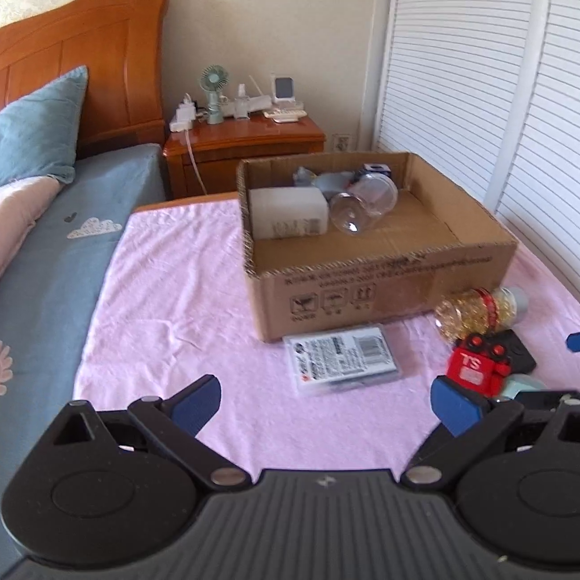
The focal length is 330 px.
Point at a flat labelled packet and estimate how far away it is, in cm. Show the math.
Pixel: (343, 359)
Edge pixels: (289, 367), (391, 353)
Span in the image = sqrt((391 - 289)^2 + (367 - 353)^2) = 103 px
Physical span: about 8.4 cm
Distance = focal length * physical span / span in the image = 330 * 8.4 / 103 = 26.9 cm
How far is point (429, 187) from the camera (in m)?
0.43
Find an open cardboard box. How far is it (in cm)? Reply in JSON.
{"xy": [388, 286], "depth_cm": 27.1}
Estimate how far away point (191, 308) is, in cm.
30.6
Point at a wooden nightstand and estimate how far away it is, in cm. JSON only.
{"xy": [245, 147], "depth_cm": 86.7}
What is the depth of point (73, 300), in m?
0.41
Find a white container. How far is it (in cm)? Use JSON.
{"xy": [287, 212], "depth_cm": 34.6}
